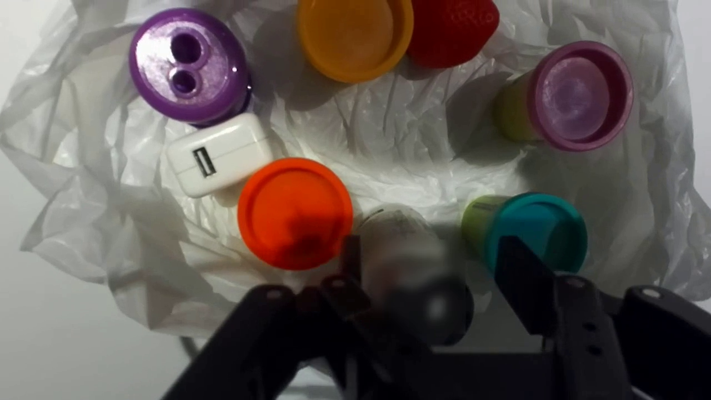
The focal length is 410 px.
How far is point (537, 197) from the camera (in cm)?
19.6
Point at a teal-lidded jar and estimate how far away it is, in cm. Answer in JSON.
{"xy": [542, 216], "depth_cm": 20.0}
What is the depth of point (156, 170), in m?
0.215
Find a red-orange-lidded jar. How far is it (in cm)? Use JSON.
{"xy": [294, 213], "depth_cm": 18.5}
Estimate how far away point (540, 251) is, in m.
0.203
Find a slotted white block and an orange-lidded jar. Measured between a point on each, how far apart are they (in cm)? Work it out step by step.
Slotted white block: at (225, 155), depth ≈ 18.2 cm
Orange-lidded jar: at (355, 34), depth ≈ 17.7 cm
Offset across the image ≈ 7.8 cm
Depth offset = 18.2 - 17.7 = 0.5 cm
Straight-line distance = √(offset across the image² + depth offset²) = √(7.8² + 0.5²) = 7.8 cm
